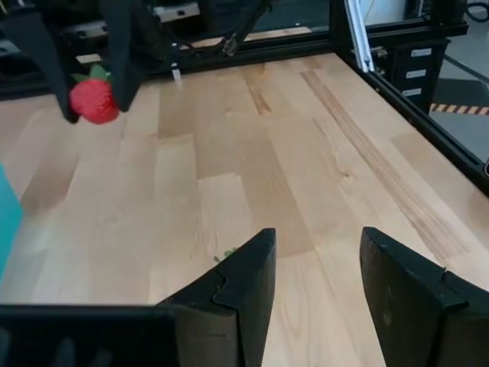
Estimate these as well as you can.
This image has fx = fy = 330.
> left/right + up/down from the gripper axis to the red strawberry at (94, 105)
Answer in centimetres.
14.6 centimetres to the left, 3.1 centimetres up.
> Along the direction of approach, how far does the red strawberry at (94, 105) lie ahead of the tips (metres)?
Approx. 0.134 metres.
